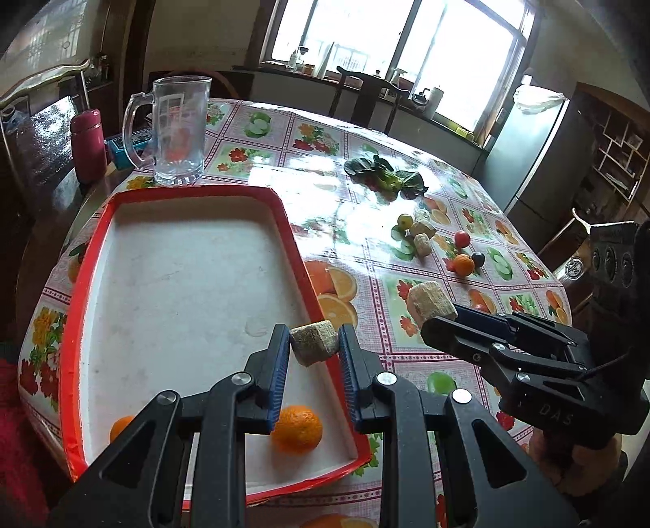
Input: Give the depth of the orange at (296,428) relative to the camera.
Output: Depth: 13.0 cm.
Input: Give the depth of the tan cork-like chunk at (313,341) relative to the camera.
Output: Depth: 11.7 cm.
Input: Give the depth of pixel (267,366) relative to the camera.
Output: Depth: 8.8 cm.
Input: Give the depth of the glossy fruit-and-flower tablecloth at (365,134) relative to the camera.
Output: Depth: 53.5 cm.
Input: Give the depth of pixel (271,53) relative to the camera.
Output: Depth: 122.0 cm.
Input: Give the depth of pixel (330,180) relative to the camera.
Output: Depth: 41.2 cm.
